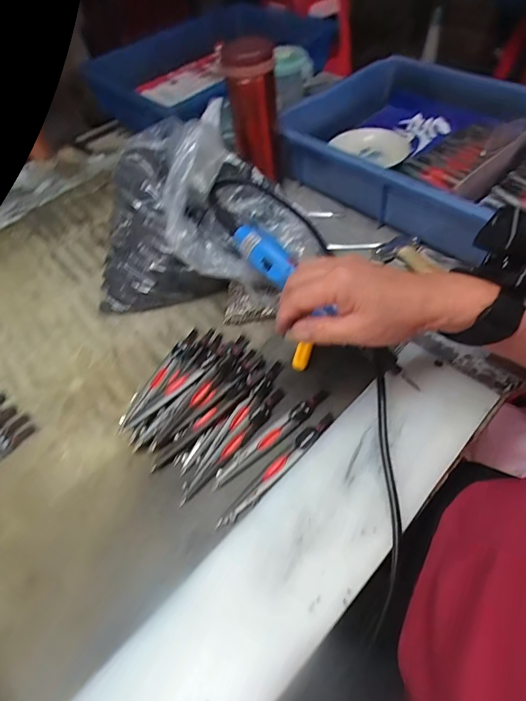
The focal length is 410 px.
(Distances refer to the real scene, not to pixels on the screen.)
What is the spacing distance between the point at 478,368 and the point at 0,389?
0.483 m

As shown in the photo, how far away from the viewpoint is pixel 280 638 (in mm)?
272

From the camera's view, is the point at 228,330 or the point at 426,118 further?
the point at 426,118

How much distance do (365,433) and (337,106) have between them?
655 millimetres

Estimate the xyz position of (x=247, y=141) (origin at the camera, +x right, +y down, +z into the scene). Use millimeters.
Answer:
(-21, -272, 531)

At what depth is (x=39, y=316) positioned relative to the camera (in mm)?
494

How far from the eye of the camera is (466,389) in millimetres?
370

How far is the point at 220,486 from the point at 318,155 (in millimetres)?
433

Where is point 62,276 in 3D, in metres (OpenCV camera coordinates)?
(-0.263, -0.097, 0.535)

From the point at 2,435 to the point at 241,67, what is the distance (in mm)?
463

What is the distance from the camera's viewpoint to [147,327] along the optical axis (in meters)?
0.466

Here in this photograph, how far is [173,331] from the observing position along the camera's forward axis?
0.461 m

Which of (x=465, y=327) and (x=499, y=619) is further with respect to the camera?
(x=465, y=327)

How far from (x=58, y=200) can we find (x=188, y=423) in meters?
0.484

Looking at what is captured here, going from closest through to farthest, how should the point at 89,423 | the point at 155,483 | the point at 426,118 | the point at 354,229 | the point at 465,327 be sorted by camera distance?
the point at 465,327, the point at 155,483, the point at 89,423, the point at 354,229, the point at 426,118

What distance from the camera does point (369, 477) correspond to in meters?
0.328

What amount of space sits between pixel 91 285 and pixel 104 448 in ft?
0.766

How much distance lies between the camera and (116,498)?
35.1cm

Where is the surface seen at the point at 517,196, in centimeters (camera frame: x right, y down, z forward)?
(29.9, -18.1, 47.9)

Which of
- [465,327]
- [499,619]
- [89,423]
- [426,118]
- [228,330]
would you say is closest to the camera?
[499,619]

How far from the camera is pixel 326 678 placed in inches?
14.08

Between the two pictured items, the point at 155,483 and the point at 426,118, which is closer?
the point at 155,483

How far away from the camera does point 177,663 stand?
0.272 m
